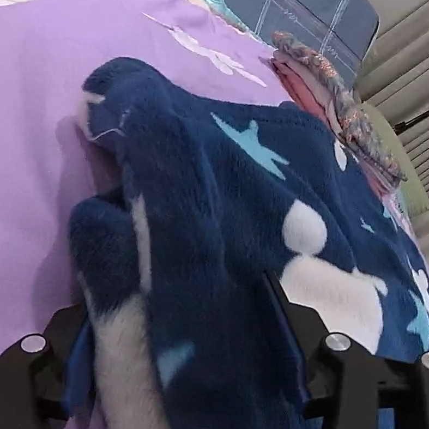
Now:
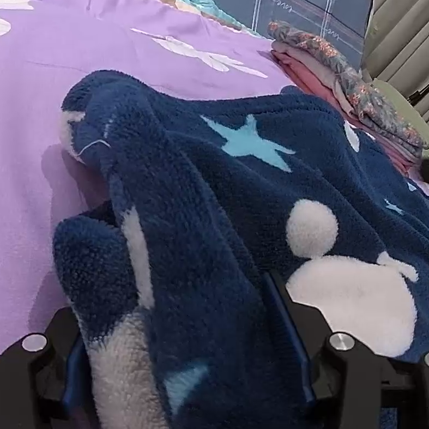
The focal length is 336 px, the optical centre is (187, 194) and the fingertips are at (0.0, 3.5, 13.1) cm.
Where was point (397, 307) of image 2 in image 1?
[368, 317]
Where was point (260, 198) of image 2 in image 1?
[260, 196]
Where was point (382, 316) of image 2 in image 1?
[356, 323]
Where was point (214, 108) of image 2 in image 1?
[222, 108]
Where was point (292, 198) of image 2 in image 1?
[289, 199]
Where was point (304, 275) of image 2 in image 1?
[293, 277]
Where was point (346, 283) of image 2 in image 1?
[330, 289]
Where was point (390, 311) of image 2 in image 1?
[362, 319]
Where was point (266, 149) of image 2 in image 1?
[264, 156]
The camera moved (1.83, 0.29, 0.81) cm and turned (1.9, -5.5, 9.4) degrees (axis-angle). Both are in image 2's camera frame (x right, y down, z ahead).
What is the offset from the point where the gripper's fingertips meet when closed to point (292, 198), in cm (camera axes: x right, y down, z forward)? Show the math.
In image 1: (289, 199)
Lens distortion: small
With the camera's turn undone = (289, 199) rotated by (-1.9, 5.5, -9.4) degrees = (326, 190)
Shift in x = 326 − 292 = 34 px
Pixels from centre = 326 − 187 = 139 px
Depth = (focal length × move right − pixels from centre × move ahead) / shift = (336 × 1.83 − 139 × 0.81) / 34 = (614.88 − 112.59) / 34 = 502.29 / 34 = 14.8 cm
Right of the camera ≈ 4.8 cm
Down from the camera ≈ 0.2 cm
Offset = (right, down, depth) − fingertips = (4.8, 0.2, 14.8) − (0.0, 3.5, 13.1) = (4.8, -3.3, 1.7) cm
Between the fingers? no
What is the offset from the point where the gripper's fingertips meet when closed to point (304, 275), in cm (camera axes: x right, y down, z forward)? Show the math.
In image 1: (293, 277)
Lens distortion: large, but it has little effect on this depth
With the camera's turn undone = (293, 277) rotated by (-1.9, 5.5, -9.4) degrees = (344, 270)
Shift in x = 344 − 304 = 40 px
Pixels from centre = 344 − 187 = 157 px
Depth = (focal length × move right − pixels from centre × move ahead) / shift = (336 × 1.83 − 157 × 0.81) / 40 = (614.88 − 127.17) / 40 = 487.71 / 40 = 12.2 cm
Right of the camera ≈ 4.5 cm
Down from the camera ≈ 3.1 cm
Offset = (right, down, depth) − fingertips = (4.5, 3.1, 12.2) − (0.0, 3.5, 13.1) = (4.5, -0.4, -0.9) cm
Between the fingers? maybe
